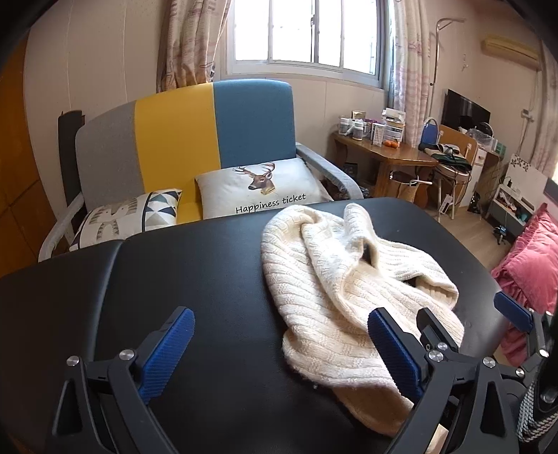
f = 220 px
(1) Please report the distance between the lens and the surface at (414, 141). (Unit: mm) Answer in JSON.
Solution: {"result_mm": 1382}
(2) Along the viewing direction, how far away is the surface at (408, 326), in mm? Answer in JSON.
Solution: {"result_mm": 246}
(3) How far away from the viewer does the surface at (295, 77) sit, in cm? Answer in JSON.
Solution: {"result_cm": 113.7}
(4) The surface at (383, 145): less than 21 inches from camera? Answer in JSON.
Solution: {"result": false}
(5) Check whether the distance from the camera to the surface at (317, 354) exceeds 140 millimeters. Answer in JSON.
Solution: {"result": true}
